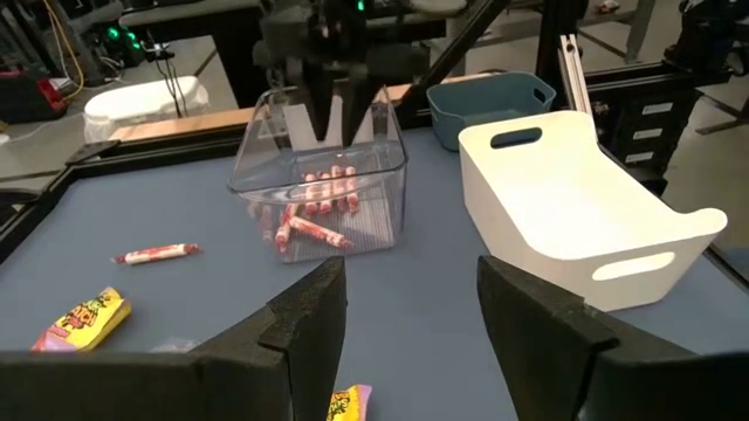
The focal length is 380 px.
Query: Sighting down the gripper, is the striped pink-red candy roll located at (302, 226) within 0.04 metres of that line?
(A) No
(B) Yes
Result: (A) No
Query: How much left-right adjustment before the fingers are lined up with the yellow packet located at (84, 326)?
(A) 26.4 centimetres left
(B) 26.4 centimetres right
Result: (A) 26.4 centimetres left
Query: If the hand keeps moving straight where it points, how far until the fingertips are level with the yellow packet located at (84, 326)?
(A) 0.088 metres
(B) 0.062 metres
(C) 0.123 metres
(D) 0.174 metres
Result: (D) 0.174 metres
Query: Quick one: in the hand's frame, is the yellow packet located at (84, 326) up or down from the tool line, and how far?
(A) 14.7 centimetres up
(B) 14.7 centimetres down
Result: (B) 14.7 centimetres down
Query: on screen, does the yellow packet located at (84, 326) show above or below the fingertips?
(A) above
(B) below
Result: (B) below
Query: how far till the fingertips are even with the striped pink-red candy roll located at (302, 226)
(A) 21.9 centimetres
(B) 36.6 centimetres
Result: (A) 21.9 centimetres
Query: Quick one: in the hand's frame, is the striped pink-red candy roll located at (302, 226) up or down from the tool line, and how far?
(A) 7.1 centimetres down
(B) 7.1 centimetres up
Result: (A) 7.1 centimetres down
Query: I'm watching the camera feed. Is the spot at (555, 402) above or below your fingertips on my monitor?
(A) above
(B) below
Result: (B) below
